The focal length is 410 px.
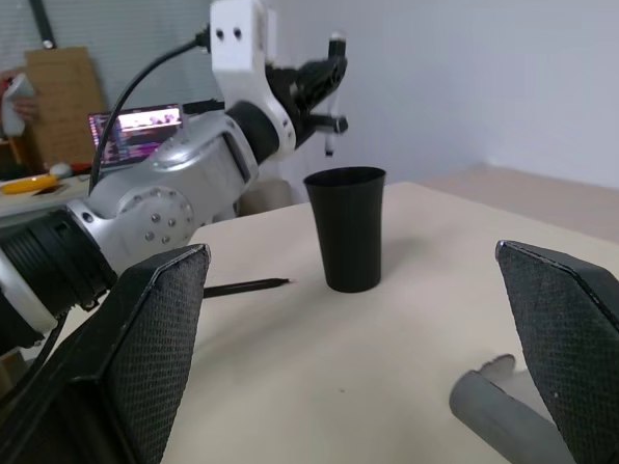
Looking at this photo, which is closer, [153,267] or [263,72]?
[153,267]

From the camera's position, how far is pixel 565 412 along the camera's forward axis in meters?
0.074

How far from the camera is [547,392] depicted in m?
0.079

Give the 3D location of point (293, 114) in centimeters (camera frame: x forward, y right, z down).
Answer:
(33.0, -1.3, -9.4)

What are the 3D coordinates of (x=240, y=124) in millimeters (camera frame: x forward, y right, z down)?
(303, -51, -80)

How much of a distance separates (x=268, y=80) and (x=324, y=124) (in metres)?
0.063

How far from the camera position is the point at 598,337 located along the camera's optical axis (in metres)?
0.065

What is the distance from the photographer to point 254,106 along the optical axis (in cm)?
30.9

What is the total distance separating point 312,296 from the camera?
438 mm

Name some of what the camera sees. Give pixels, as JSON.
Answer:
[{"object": "cup", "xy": [349, 227]}]

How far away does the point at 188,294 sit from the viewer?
8.9 cm

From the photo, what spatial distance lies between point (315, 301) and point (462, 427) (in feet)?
0.668

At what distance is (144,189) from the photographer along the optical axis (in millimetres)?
254

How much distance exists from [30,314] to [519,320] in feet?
0.791

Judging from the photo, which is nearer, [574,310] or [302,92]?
[574,310]

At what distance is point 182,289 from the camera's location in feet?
0.277

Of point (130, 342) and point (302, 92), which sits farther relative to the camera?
point (302, 92)
